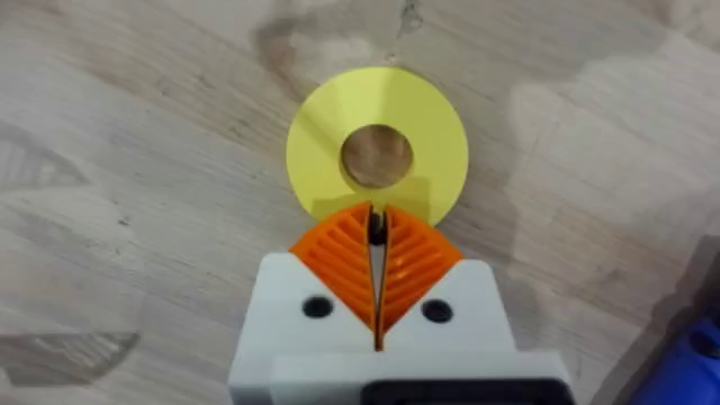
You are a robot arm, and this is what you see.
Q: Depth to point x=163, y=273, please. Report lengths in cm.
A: 24.8 cm
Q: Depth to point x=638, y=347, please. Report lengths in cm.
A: 25.3 cm
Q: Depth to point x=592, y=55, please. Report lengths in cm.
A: 19.9 cm
